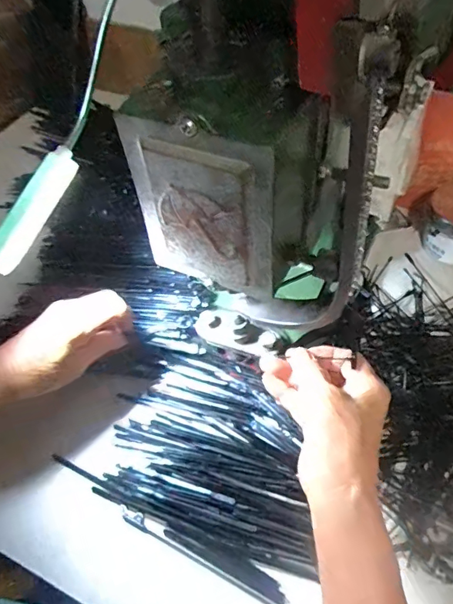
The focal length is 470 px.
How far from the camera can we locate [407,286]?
485 mm

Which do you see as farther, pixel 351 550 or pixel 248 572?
pixel 248 572

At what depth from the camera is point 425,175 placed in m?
0.499

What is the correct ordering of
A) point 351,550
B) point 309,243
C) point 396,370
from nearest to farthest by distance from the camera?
point 351,550, point 309,243, point 396,370

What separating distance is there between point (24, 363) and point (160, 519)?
15.9cm

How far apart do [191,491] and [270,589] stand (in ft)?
0.290

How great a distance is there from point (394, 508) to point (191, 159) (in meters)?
0.300

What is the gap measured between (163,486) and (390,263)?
0.327 meters

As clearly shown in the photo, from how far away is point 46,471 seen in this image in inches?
15.87

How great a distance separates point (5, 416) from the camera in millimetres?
440

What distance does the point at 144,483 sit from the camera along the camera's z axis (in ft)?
1.254

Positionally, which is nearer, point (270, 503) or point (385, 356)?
point (270, 503)

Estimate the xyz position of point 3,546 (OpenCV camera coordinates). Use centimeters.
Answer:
(-17.1, 18.7, 37.1)

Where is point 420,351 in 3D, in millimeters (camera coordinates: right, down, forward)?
(180, 45, 428)

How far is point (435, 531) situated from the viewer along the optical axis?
0.348 meters

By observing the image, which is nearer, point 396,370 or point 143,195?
point 143,195

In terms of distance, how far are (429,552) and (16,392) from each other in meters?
0.328

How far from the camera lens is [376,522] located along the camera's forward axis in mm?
267

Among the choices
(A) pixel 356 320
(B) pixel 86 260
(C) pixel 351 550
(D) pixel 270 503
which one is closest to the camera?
(C) pixel 351 550

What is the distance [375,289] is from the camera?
0.485 metres

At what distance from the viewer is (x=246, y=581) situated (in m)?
0.344

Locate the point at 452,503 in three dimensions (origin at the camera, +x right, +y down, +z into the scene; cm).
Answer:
(17.4, 15.5, 35.8)

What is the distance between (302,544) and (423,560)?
0.284ft
